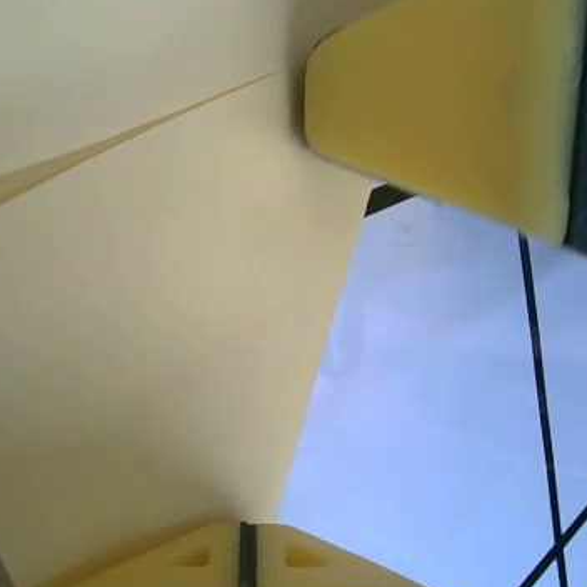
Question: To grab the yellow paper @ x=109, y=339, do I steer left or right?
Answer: Left for the yellow paper @ x=109, y=339.

